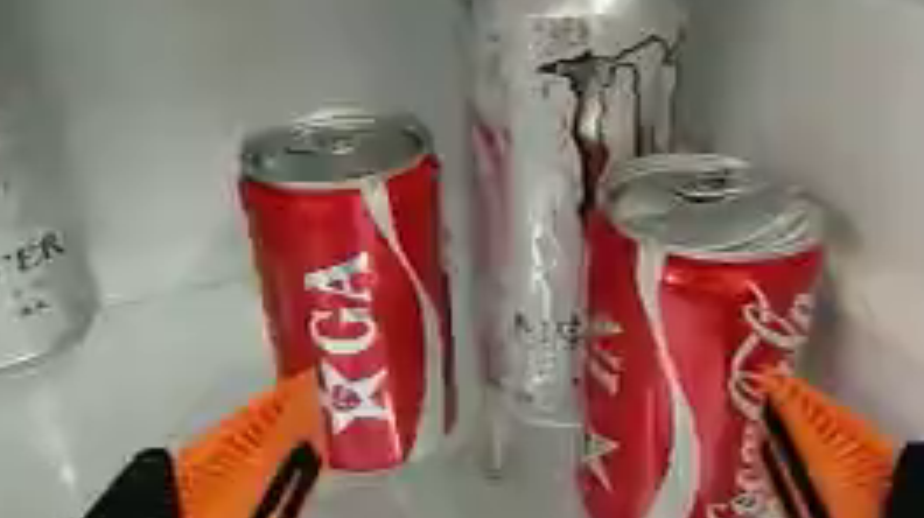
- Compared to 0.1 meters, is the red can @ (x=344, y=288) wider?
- No
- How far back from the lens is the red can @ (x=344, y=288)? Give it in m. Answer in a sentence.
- That's 0.230 meters.
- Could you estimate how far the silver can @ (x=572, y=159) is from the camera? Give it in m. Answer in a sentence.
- I'd say 0.229 meters.
